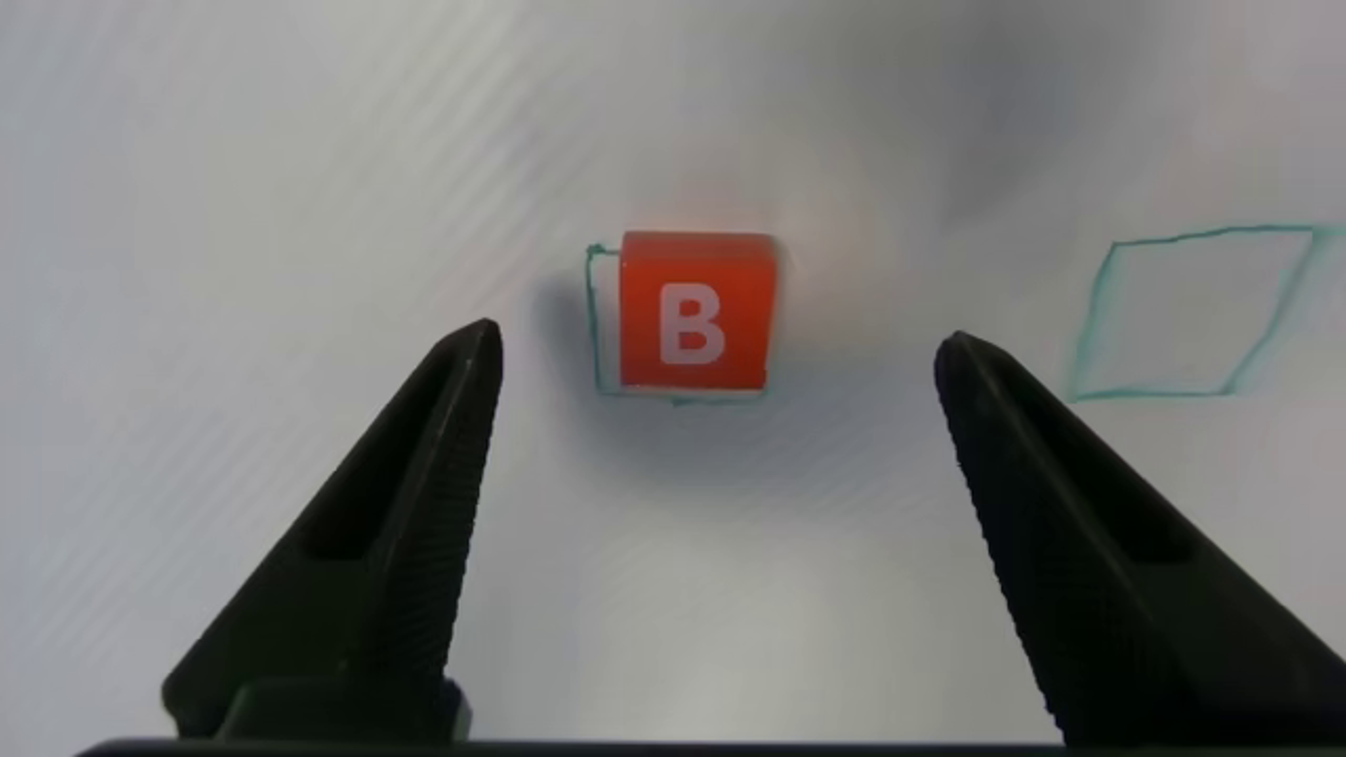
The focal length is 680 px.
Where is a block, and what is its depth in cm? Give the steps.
Position in the image: (695, 276)
Edges: (695, 390), (699, 234)
Size in pixels = sqrt((699 - 695)^2 + (390 - 234)^2) = 156 px
Actual size: about 3.2 cm
Distance from the camera = focal length * actual size / size in pixels = 680 * 3.2 / 156 = 13.9 cm
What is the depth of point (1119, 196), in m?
0.14
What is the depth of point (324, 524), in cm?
8.4
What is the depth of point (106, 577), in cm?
19.7
